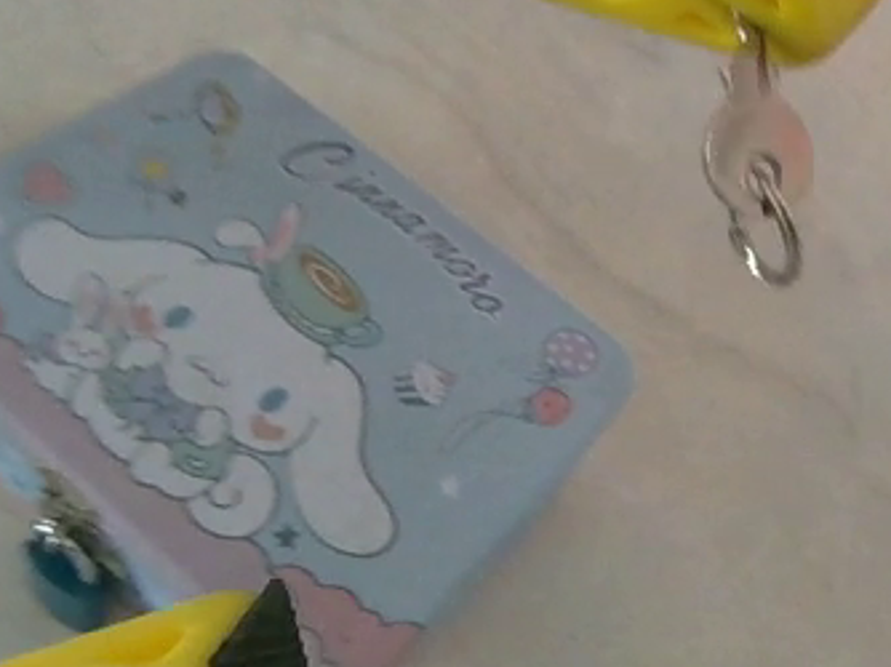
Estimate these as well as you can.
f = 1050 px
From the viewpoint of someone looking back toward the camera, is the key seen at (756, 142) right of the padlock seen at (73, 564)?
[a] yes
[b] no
b

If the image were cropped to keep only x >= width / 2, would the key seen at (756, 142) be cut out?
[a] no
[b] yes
a

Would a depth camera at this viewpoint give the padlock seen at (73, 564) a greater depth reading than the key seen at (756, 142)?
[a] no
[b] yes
b

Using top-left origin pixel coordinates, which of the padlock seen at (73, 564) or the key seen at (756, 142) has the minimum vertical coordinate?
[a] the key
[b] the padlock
a

